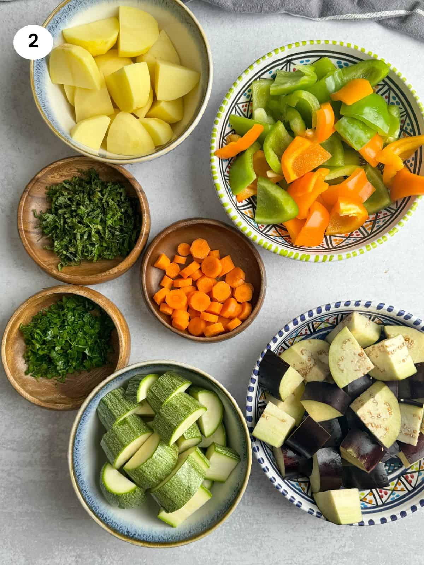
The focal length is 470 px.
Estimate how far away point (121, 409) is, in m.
0.45
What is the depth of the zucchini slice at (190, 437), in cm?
44.9
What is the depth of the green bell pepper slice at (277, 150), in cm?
46.0
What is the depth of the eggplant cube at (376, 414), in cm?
45.4
